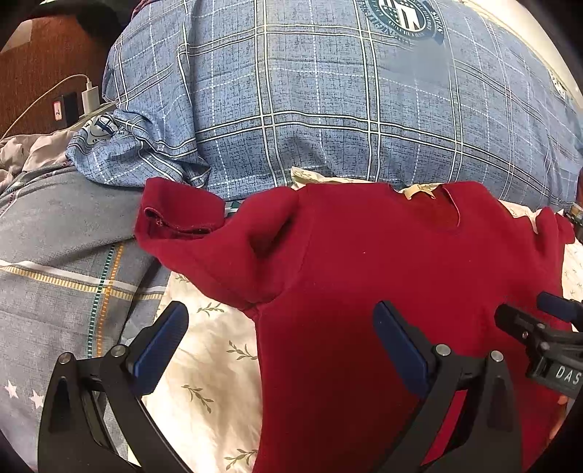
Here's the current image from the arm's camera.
How far away from the viewer does the spot at (189, 184) sit (cm)? Tell me briefly.
Answer:
30.5 cm, roughly.
How far away from the viewer does the spot at (418, 215) sit (cm)? Tell me briefly.
Answer:
22.3 cm, roughly.
How far away from the viewer does the spot at (378, 304) sit (cm)? Tell me briefly.
Answer:
10.2 cm, roughly.
How far away from the viewer does the spot at (151, 388) sit (cm)? Tell me briefly.
Answer:
6.1 cm, roughly.
How far away from the viewer does the spot at (447, 315) sit (cm)? Tell me briefly.
Answer:
13.0 cm, roughly.
How far away from the viewer does the spot at (351, 255) sit (cm)? Tell me briefly.
Answer:
18.3 cm, roughly.
